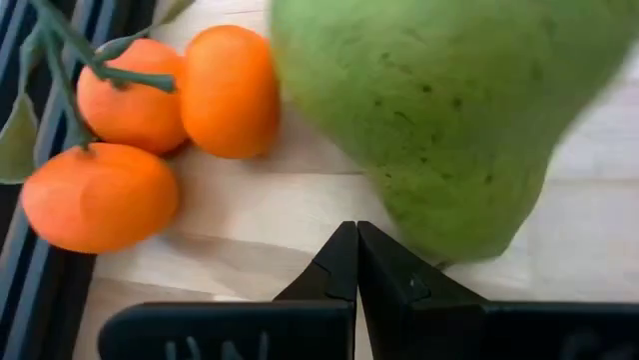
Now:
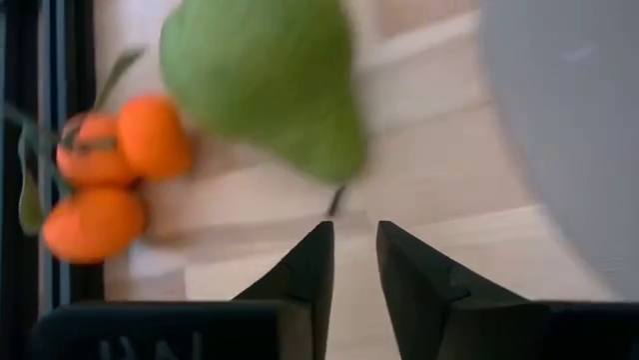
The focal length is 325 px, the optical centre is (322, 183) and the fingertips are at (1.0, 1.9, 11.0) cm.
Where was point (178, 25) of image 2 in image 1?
out of view
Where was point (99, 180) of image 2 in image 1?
[129, 133]
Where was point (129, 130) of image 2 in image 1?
[200, 70]
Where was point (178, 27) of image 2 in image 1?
out of view
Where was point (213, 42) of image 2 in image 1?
out of view
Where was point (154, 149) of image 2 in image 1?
[228, 108]
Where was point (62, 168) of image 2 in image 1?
[81, 101]
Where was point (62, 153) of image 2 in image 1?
[88, 79]
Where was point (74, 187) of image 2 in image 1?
[91, 132]
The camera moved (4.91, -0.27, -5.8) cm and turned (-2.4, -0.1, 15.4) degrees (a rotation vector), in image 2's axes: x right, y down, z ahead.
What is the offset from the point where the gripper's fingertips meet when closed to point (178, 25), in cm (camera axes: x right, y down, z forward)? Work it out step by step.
Match in image 1: out of view, so can't triangulate
Depth ≈ 11.6 cm
Right of the camera = (x − centre x) × depth ÷ focal length = (178 − 322) × 11.6 ÷ 325 = -5.1 cm
Down from the camera = (y − centre y) × depth ÷ focal length = (25 − 183) × 11.6 ÷ 325 = -5.6 cm
From the fingertips = (right, down, depth) − fingertips = (-5.1, -5.6, 11.6) − (1.0, 1.9, 11.0) = (-6.1, -7.5, 0.6) cm
Is that point where the fingertips would close? no
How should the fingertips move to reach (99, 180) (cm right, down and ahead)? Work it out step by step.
Match in image 1: (129, 133)
Lens distortion: small, but the parallax is too slight for a reliable depth
Depth ≈ 17.6 cm
Right of the camera ≈ -12.3 cm
Down from the camera ≈ -0.1 cm
From the fingertips = (right, down, depth) − fingertips = (-12.3, -0.1, 17.6) − (1.0, 1.9, 11.0) = (-13.3, -2.0, 6.6) cm
Is that point where the fingertips would close? no
